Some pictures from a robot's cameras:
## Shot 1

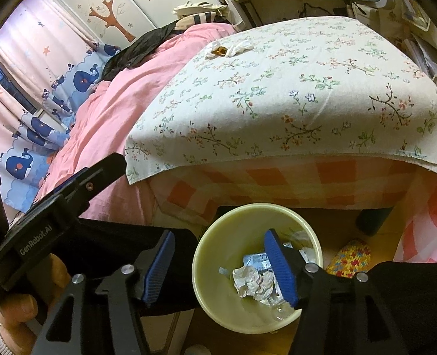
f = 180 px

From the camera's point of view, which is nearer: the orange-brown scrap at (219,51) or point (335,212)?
The orange-brown scrap at (219,51).

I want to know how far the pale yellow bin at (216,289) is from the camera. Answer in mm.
313 millimeters.

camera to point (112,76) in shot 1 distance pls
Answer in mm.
1049 millimeters.

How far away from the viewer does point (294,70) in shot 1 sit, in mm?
183 millimeters.

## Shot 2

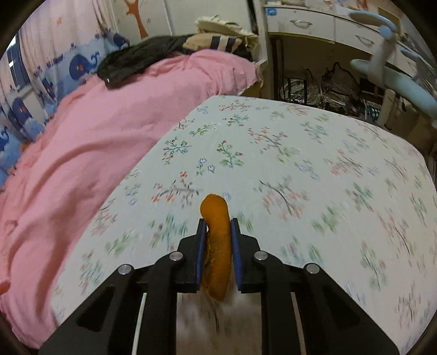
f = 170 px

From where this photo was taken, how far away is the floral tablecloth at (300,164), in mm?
198 millimeters.

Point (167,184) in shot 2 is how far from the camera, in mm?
209 millimeters.

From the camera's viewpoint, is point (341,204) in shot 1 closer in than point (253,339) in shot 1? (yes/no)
Yes.

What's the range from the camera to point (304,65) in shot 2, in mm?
1092 millimeters.

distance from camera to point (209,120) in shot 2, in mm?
292 millimeters.

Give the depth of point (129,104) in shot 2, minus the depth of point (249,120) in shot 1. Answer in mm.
114 millimeters.

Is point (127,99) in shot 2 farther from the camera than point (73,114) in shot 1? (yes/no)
No.

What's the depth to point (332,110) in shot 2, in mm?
1030 millimeters.

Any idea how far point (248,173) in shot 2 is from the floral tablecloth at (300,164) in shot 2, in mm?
70 millimeters.

